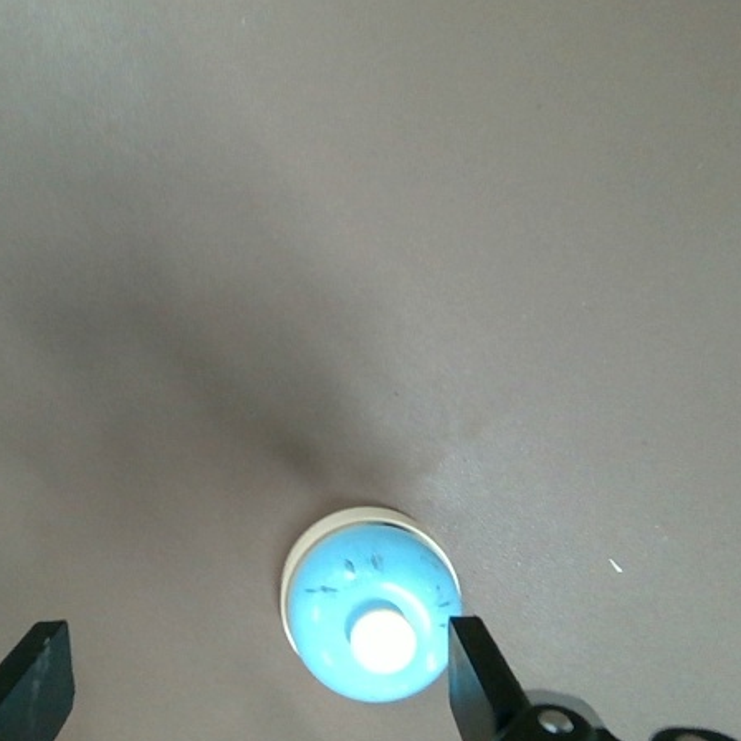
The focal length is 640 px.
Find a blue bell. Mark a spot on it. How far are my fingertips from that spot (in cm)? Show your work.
Where the fingertips would meet: at (259, 629), depth ≈ 16.4 cm
Blue bell: at (372, 604), depth ≈ 19.9 cm
Forward = object depth − fingertip depth = 19.9 − 16.4 = 3.5 cm
Right of the fingertips ≈ 3.3 cm
Down from the fingertips ≈ 0.5 cm
Distance = √(forward² + right² + down²) = √(3.5² + 3.3² + 0.5²) = 4.8 cm
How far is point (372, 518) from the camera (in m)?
0.225
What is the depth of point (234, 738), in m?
0.240
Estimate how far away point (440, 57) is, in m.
0.227
